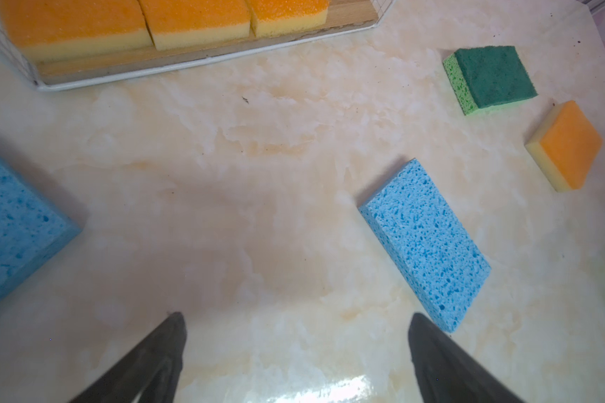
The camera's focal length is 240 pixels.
Between saying the green sponge at (488, 77) is on the photo's right and saying it is on the photo's left, which is the mistake, the first or the second?
the second

If the image gets a direction arrow showing which way the gripper must move to reach the green sponge at (488, 77), does it point right or left?
right

If this photo were printed on thin paper and viewed from the back against a light, which side would the blue sponge at (415, 225) be on, left or right?
left

